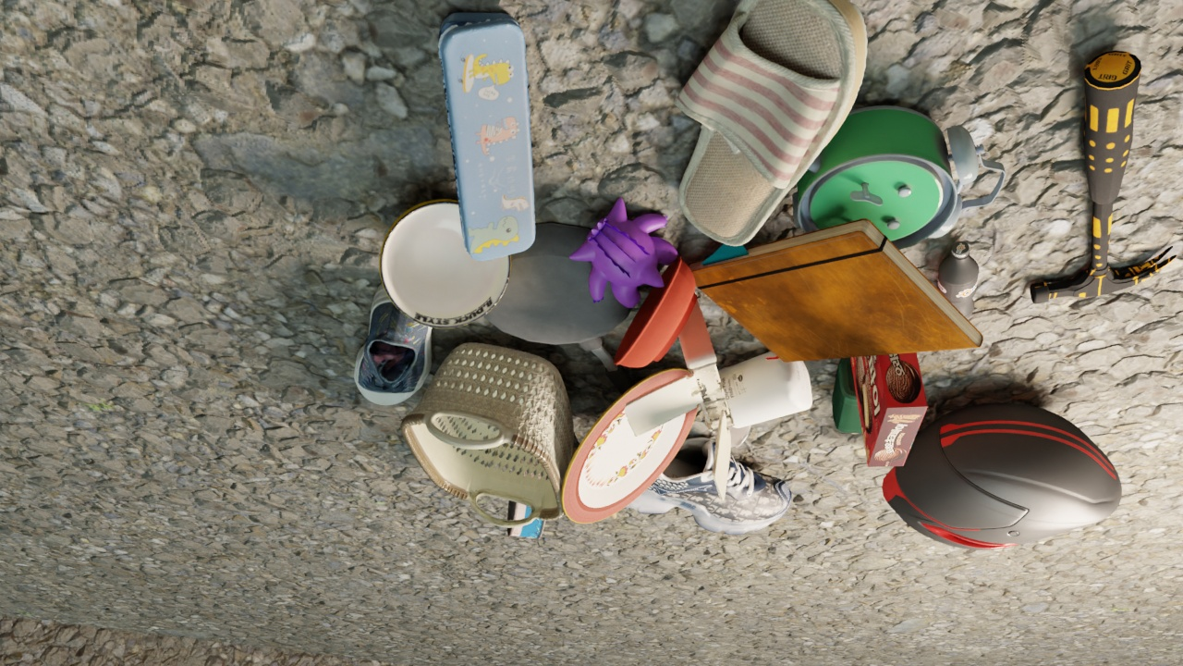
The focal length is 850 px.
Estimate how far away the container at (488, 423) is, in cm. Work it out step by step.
Opposite edges: (495, 345), (495, 524)
True size parallel to the image plane ≈ 21.4 cm
Size in the image = 524 - 345 = 179 px
Depth = focal length · true size / size in the image = 850 · 21.4 / 179 = 101.6 cm
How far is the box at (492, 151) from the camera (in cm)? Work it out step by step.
Opposite edges: (480, 12), (496, 258)
True size parallel to the image plane ≈ 19.4 cm
Size in the image = √((496 - 480)² + (258 - 12)²) = 247 px
Depth = focal length · true size / size in the image = 850 · 19.4 / 247 = 66.8 cm
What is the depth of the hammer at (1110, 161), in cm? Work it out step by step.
Opposite edges: (1137, 57), (1078, 298)
True size parallel to the image plane ≈ 21.3 cm
Size in the image = √((1137 - 1078)² + (298 - 57)²) = 248 px
Depth = focal length · true size / size in the image = 850 · 21.3 / 248 = 73.0 cm
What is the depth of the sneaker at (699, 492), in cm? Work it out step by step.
Opposite edges: (629, 506), (791, 495)
True size parallel to the image plane ≈ 22.8 cm
Size in the image = √((791 - 629)² + (506 - 495)²) = 162 px
Depth = focal length · true size / size in the image = 850 · 22.8 / 162 = 119.6 cm
